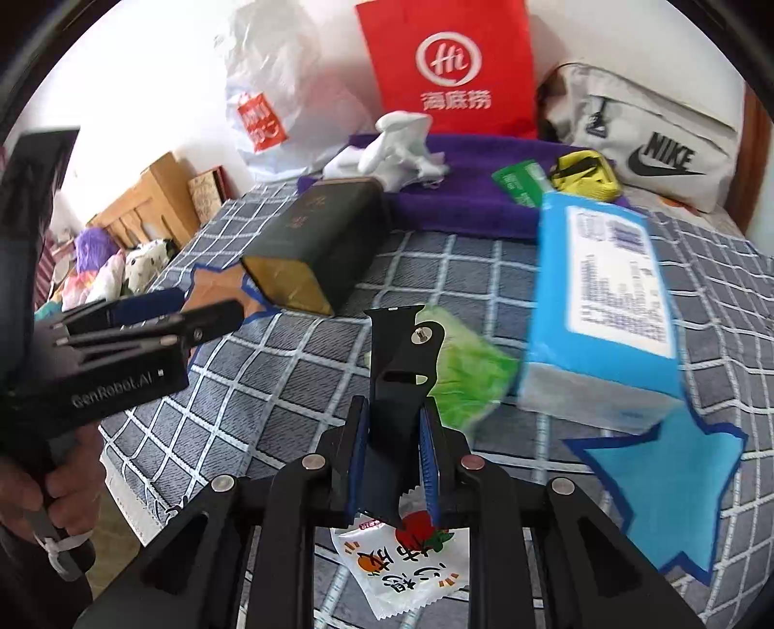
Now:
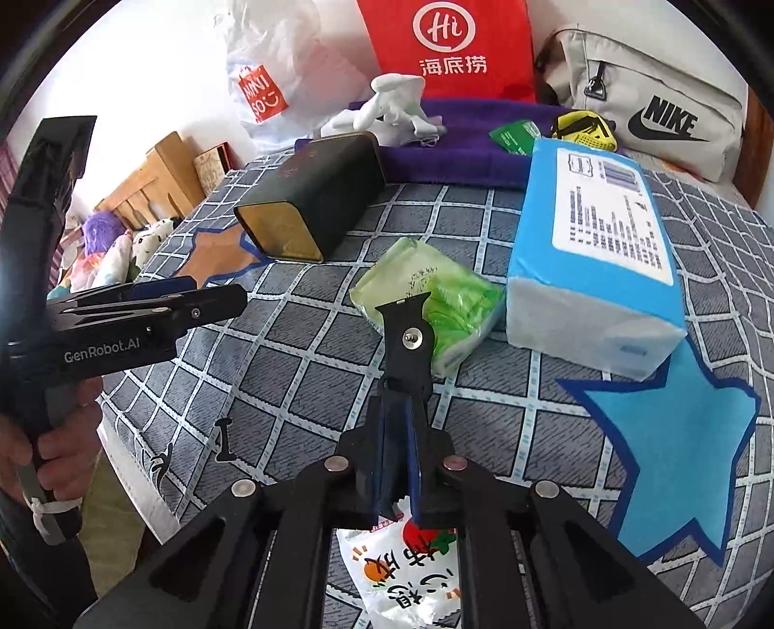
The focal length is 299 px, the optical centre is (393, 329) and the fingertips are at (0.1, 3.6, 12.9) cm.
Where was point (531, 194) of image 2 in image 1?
[546, 267]
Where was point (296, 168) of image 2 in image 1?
[304, 217]
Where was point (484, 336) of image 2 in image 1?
[499, 404]
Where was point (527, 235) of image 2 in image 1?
[544, 317]
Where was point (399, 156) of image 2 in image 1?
[406, 204]
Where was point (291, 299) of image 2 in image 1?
[303, 357]
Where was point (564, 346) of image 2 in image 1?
[570, 409]
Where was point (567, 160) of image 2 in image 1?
[577, 222]
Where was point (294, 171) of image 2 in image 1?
[302, 220]
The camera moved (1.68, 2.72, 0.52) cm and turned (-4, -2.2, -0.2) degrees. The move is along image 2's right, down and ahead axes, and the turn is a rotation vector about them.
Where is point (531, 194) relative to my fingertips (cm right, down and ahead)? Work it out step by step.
In image 1: (546, 267)
Lens distortion: too large to triangulate
Estimated depth ≈ 13.6 cm
Right of the camera ≈ 7.4 cm
Down from the camera ≈ -7.3 cm
From the fingertips = (right, down, depth) - fingertips = (7.4, -7.3, 13.6) - (0.1, 3.6, 12.9) = (7.3, -10.9, 0.7) cm
If I closed now, would that point be between the fingertips? no
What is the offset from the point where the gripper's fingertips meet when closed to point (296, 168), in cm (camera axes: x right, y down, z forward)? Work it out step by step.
In image 1: (304, 217)
Lens distortion: too large to triangulate
Estimated depth ≈ 20.6 cm
Right of the camera ≈ -7.8 cm
Down from the camera ≈ -12.9 cm
From the fingertips = (right, down, depth) - fingertips = (-7.8, -12.9, 20.6) - (0.1, 3.6, 12.9) = (-7.9, -16.5, 7.7) cm
If I closed now, would that point be between the fingertips? no
